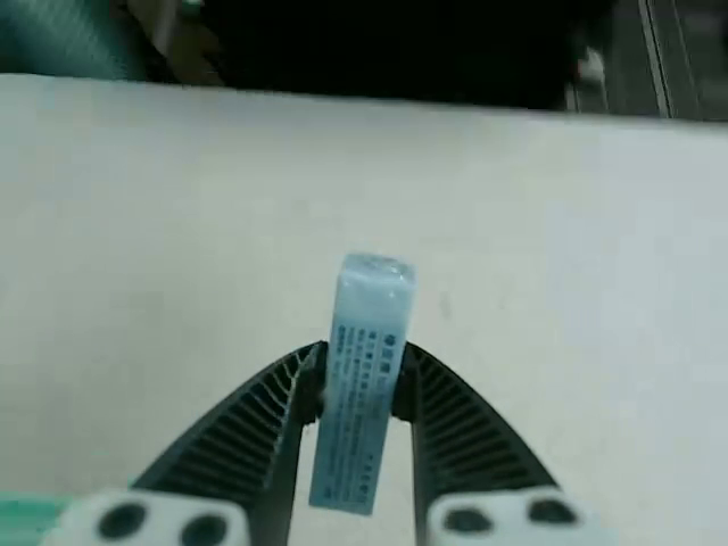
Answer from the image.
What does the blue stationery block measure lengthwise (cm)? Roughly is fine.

7 cm

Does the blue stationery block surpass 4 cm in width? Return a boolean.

false

